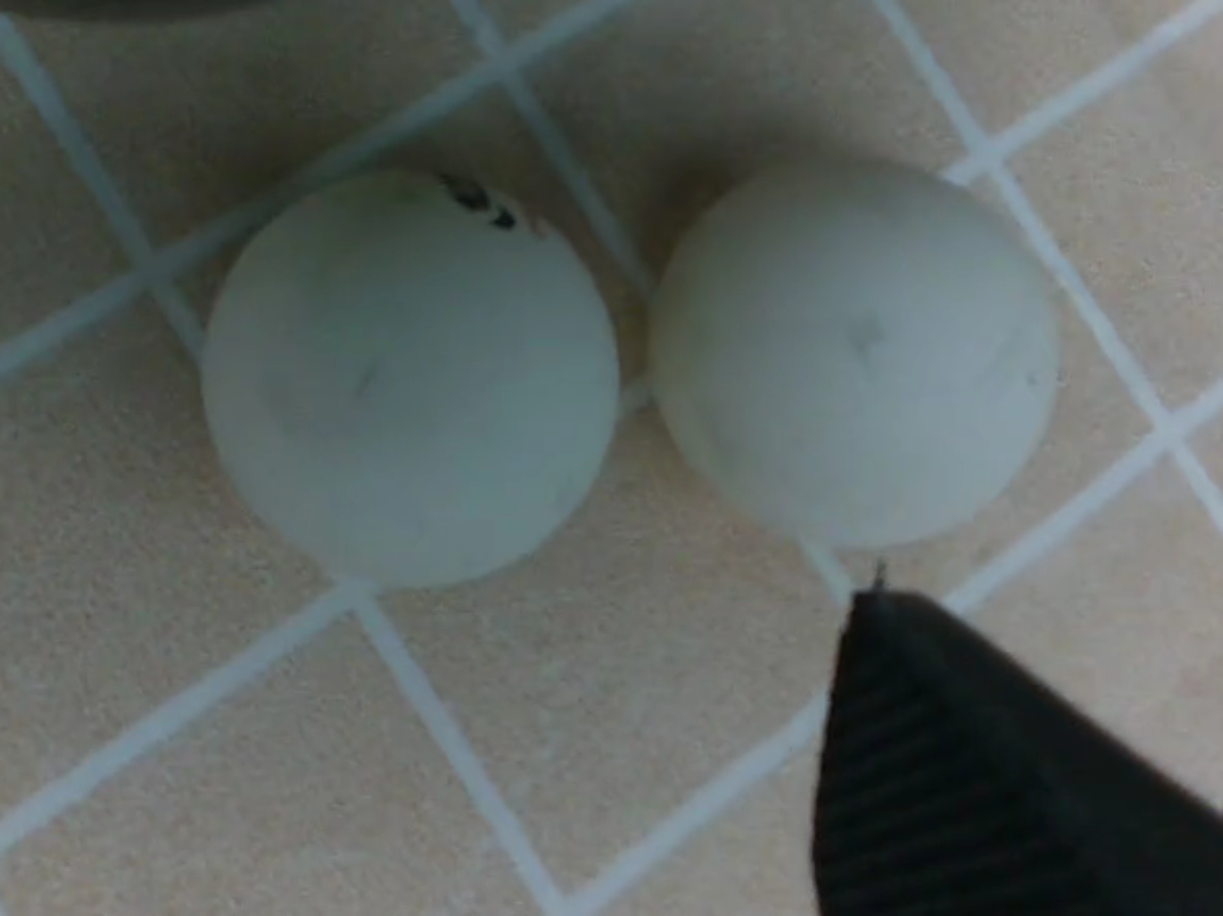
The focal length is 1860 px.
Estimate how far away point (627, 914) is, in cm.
19.8
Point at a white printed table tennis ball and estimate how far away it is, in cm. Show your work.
Pixel: (407, 355)
Edges: (240, 260), (583, 497)
Apparent size = sqrt((583 - 240)^2 + (497 - 260)^2) = 417 px
Physical size ≈ 4.0 cm
Depth = focal length * physical size / apparent size = 1860 * 4.0 / 417 = 17.8 cm
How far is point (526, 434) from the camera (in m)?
0.17
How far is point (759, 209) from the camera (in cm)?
19.2
